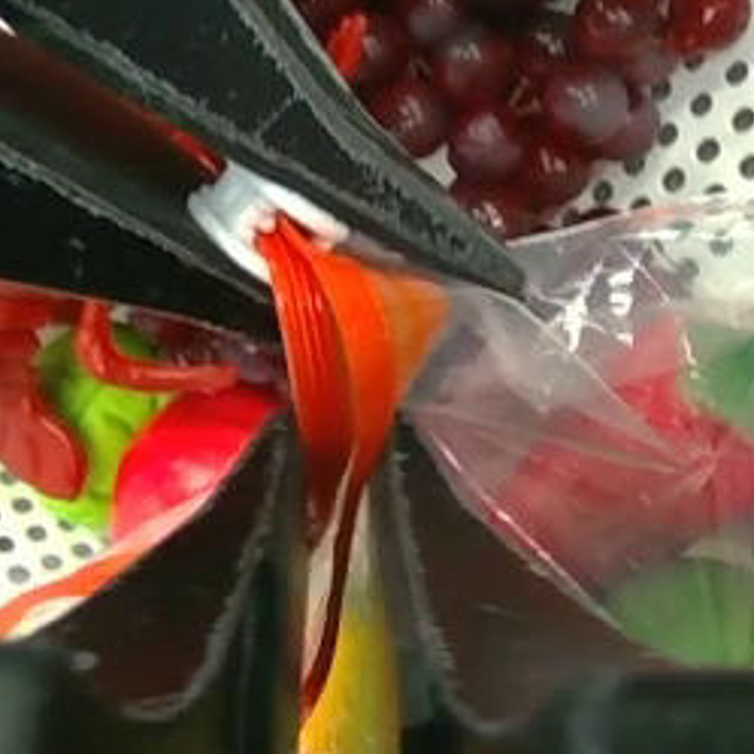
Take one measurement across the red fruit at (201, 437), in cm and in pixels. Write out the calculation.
Real span ≈ 5.9 cm
Endpoints: (112, 527), (251, 388)
Span in pixels = √((251 − 112)² + (527 − 388)²) = 197 px
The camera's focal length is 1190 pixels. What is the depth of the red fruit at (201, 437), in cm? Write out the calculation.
Depth = focal length × real span ÷ span in pixels = 1190 × 5.9 ÷ 197 = 35.6 cm
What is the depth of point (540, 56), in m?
0.303
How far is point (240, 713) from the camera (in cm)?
7.4
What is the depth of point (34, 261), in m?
0.111
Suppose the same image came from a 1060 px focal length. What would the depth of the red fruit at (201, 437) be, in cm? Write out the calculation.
Depth = focal length × real span ÷ span in pixels = 1060 × 5.9 ÷ 197 = 31.7 cm
